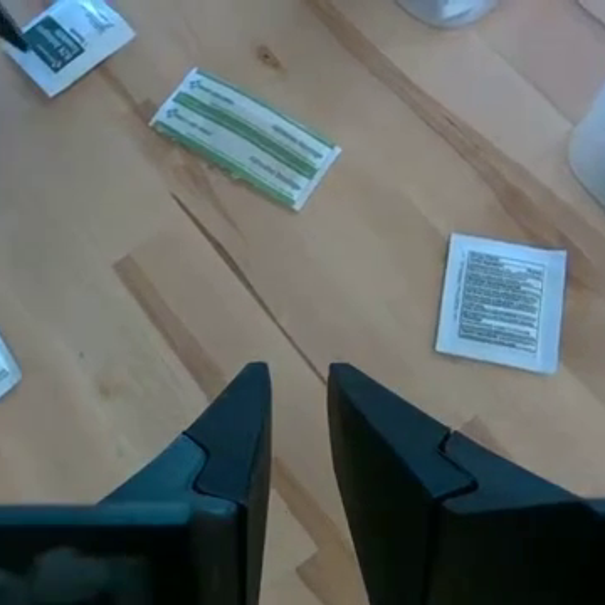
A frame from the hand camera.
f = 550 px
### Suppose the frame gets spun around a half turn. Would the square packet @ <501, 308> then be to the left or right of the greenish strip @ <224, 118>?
Left

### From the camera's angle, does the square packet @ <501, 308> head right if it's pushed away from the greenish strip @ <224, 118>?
Yes

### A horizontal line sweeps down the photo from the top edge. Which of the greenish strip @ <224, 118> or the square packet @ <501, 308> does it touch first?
The greenish strip

